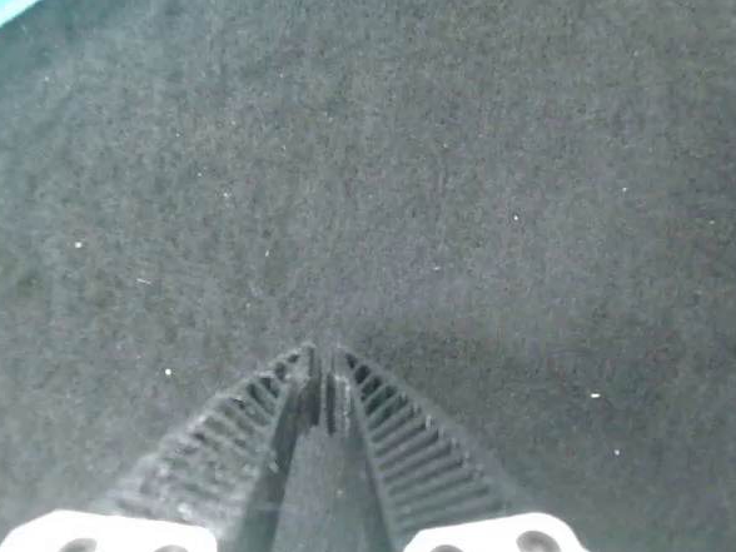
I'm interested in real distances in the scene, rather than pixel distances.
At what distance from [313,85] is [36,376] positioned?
0.105 m

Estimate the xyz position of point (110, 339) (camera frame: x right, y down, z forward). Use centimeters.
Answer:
(-6.7, 1.7, 14.7)

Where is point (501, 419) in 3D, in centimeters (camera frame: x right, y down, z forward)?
(3.3, 3.5, 14.1)

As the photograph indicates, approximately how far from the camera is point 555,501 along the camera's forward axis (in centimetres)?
13.9

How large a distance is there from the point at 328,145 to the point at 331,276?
34mm

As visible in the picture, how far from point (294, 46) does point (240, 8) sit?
0.060ft

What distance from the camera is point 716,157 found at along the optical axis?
14.4 cm

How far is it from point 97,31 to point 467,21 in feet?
0.326

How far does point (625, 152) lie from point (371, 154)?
0.064 m

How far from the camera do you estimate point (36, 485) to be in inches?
5.69

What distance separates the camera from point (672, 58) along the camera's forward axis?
147mm

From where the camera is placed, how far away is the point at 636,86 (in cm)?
14.6

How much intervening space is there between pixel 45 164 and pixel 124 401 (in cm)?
6.7

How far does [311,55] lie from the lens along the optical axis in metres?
0.150

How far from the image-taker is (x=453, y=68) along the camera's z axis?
0.149 meters

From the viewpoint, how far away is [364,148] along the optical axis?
0.486 feet

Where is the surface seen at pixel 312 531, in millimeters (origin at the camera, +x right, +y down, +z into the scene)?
(-14, 63, 141)

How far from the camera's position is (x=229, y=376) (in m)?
0.145
